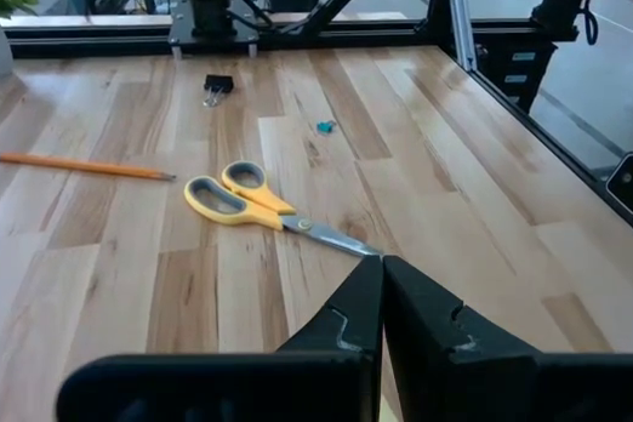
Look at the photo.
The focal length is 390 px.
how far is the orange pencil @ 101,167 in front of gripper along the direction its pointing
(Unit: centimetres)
~25.2 cm
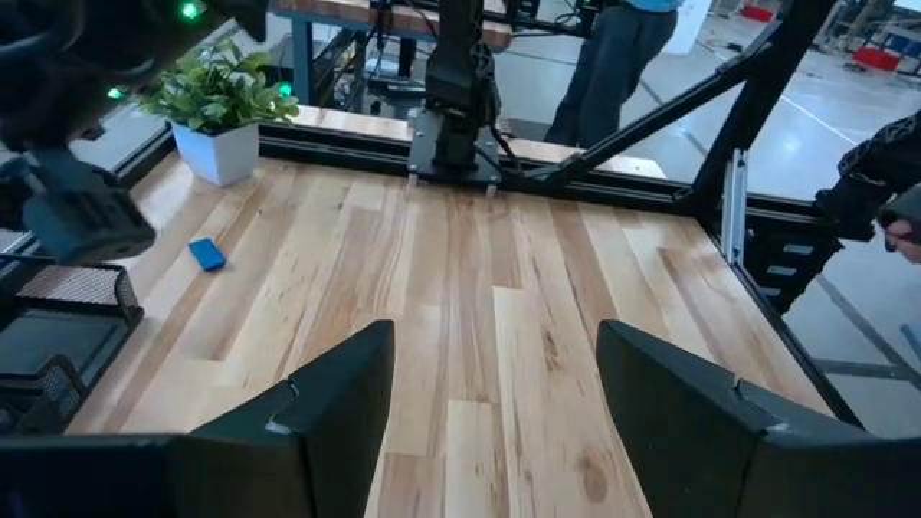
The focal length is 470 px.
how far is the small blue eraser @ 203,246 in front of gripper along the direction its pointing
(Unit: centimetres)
~33.4 cm
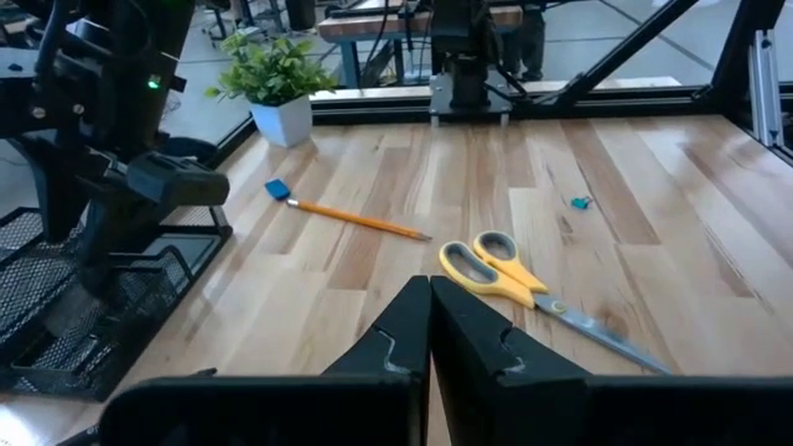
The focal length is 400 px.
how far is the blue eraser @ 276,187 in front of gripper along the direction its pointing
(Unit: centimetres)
~39.1 cm
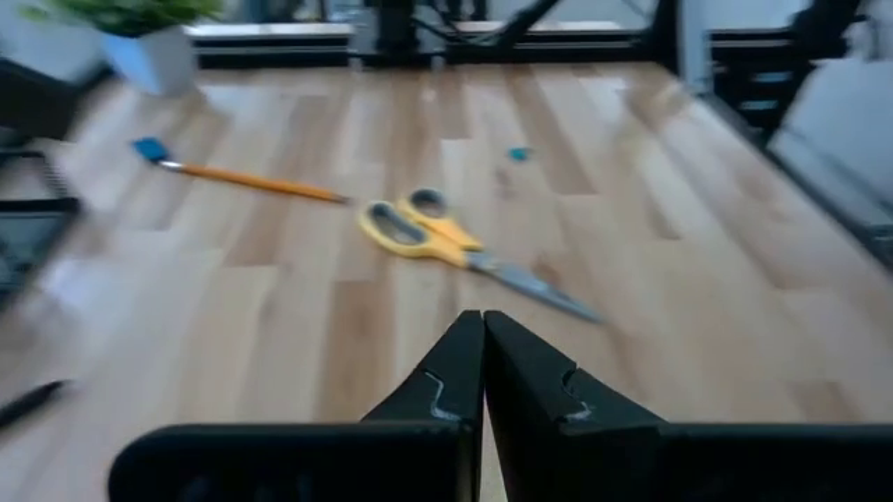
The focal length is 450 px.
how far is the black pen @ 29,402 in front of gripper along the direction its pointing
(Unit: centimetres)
~10.0 cm
